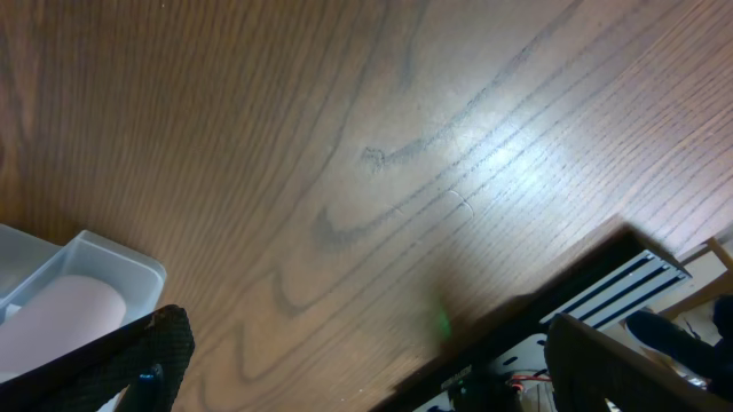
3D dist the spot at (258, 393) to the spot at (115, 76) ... 361 millimeters
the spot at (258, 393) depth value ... 422 millimeters
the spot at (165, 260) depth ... 292 millimeters
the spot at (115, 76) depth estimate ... 204 millimeters
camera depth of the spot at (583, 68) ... 204 millimeters
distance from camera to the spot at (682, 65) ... 204 millimeters
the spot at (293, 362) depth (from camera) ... 384 millimeters
